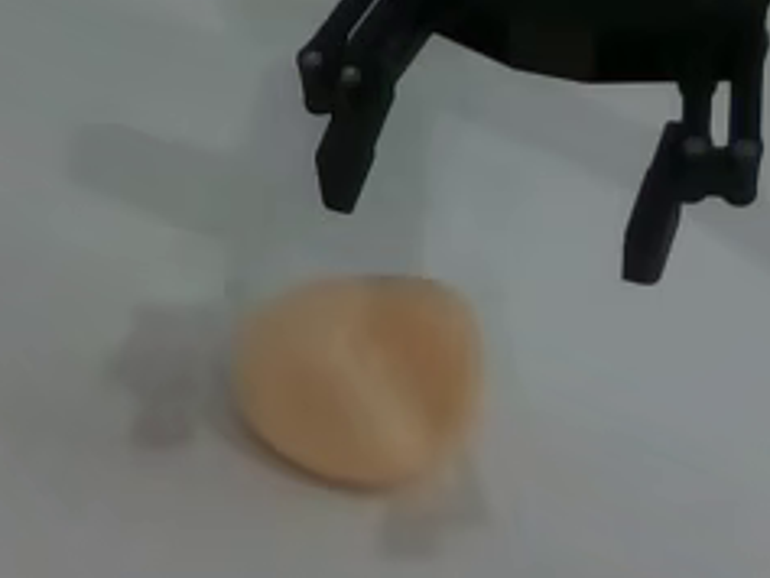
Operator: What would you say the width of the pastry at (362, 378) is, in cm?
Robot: 6.5 centimeters
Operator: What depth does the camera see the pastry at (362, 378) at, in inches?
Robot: 19.4 inches
